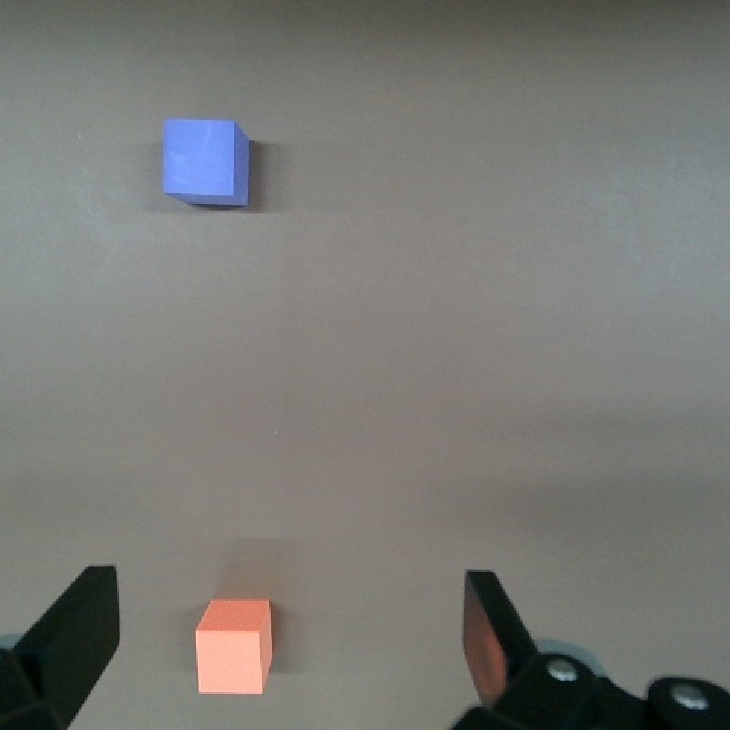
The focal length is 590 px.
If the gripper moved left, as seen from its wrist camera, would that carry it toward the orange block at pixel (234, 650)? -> yes
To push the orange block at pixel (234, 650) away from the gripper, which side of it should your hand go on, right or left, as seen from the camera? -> right
